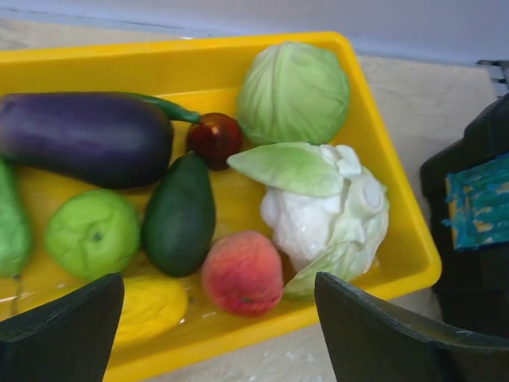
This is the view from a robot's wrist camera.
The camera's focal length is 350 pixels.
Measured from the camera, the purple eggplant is 0.240 meters away.
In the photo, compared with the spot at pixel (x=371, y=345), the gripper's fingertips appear higher.
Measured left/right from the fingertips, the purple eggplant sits 0.088 meters left.
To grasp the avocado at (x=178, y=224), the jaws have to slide left.
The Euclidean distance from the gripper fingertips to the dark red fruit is 0.167 meters.
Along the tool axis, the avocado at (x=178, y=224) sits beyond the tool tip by 0.087 meters.
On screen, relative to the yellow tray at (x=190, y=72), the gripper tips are lower.
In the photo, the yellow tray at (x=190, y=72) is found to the left of the gripper.
